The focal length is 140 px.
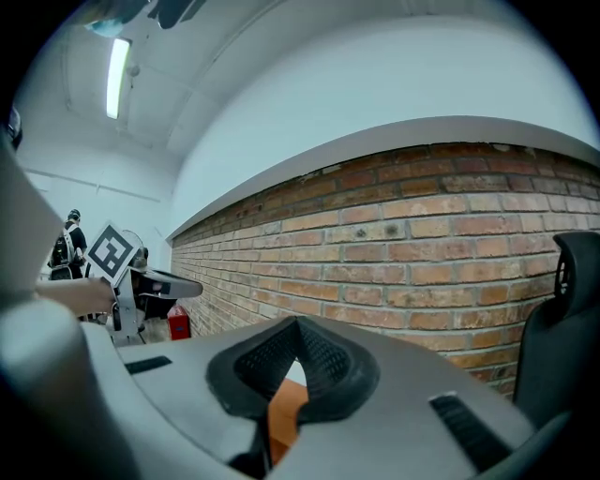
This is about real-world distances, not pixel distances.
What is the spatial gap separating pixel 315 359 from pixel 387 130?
42.7 centimetres

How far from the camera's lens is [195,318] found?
39.41 inches

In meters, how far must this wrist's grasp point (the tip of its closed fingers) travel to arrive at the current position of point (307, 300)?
0.366

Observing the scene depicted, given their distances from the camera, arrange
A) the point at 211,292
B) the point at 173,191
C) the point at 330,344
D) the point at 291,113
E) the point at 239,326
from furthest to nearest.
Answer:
1. the point at 173,191
2. the point at 211,292
3. the point at 239,326
4. the point at 291,113
5. the point at 330,344

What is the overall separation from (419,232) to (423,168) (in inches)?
7.29

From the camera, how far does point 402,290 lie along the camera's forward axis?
29.9 cm

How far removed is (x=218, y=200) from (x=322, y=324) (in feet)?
2.454

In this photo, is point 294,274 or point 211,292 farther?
point 211,292

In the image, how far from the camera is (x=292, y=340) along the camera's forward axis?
9.7 cm

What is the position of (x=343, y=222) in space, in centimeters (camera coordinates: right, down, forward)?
(12.8, -5.5, 41.1)

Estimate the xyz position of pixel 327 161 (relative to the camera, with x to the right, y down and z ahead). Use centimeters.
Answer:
(8.2, -24.1, 39.3)

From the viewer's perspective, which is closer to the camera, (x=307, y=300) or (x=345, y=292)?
(x=345, y=292)

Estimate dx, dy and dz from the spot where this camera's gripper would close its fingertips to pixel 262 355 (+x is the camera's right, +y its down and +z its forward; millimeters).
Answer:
(-16, 15, -38)

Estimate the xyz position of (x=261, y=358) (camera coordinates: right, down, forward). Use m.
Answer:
(-0.023, 0.069, 0.067)

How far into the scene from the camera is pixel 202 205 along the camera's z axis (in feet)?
2.406

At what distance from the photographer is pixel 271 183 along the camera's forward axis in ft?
1.722

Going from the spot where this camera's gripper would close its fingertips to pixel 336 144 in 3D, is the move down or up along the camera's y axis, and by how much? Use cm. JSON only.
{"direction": "up", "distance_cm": 30.3}

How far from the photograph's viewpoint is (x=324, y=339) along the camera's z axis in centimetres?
7.6

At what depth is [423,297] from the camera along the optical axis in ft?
0.879

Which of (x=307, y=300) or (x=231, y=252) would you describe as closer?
(x=307, y=300)

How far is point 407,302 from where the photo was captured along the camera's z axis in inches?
11.33

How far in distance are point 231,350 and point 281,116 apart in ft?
2.074

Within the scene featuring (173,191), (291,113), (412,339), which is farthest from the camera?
(173,191)

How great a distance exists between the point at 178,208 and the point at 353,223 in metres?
1.703

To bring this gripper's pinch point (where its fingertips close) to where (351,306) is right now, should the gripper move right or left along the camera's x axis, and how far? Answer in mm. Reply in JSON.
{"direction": "right", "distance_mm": 149}

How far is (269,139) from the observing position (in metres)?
0.441

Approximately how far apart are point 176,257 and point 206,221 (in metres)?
1.176
